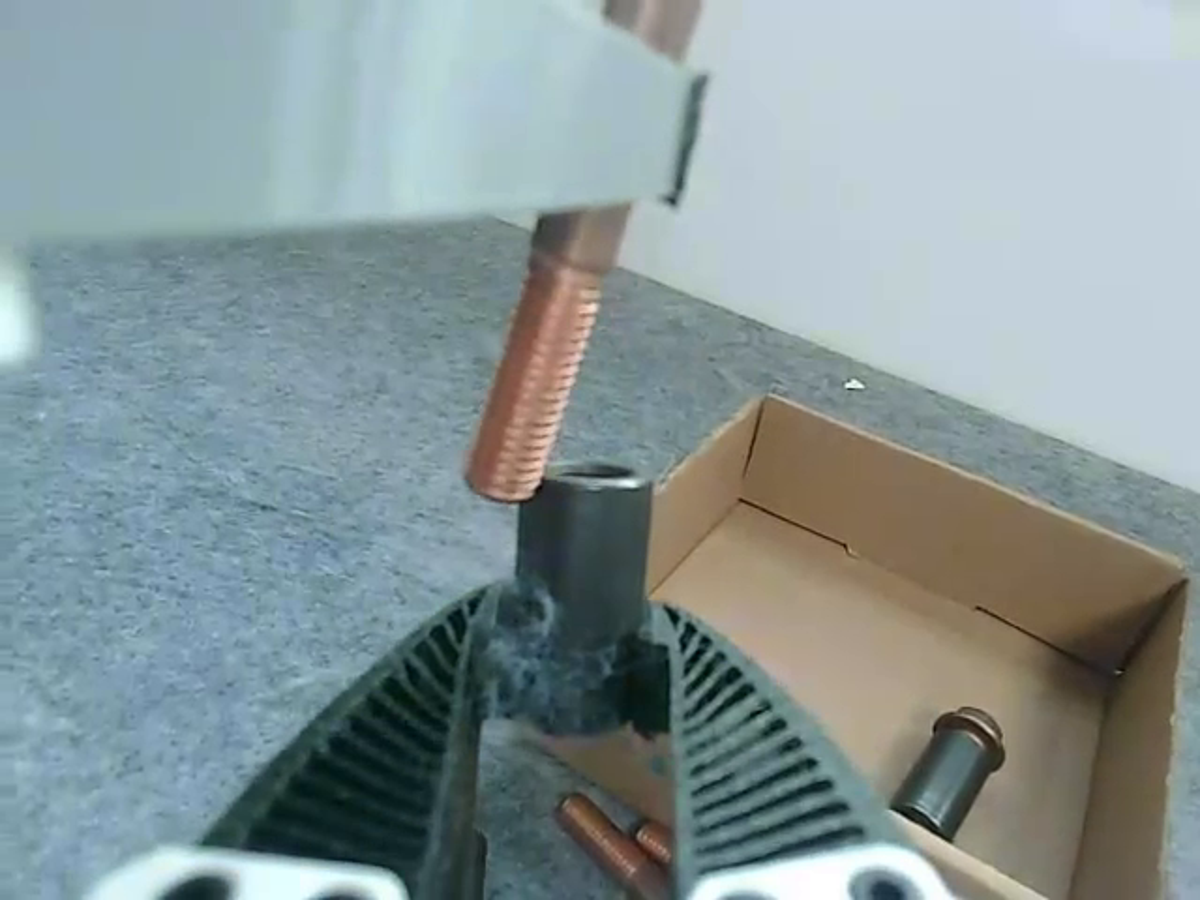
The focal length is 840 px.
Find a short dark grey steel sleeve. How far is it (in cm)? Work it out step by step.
Pixel: (584, 554)
Endpoints: (518, 552), (647, 558)
Apparent size = √((647 - 518)² + (558 - 552)²) = 129 px
Physical size ≈ 1.7 cm
Depth = focal length × physical size / apparent size = 840 × 1.7 / 129 = 11.1 cm
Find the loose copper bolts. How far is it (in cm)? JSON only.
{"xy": [604, 837], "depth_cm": 22.0}
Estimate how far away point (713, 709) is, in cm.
9.7
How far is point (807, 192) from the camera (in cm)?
46.7
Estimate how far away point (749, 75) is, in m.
0.459
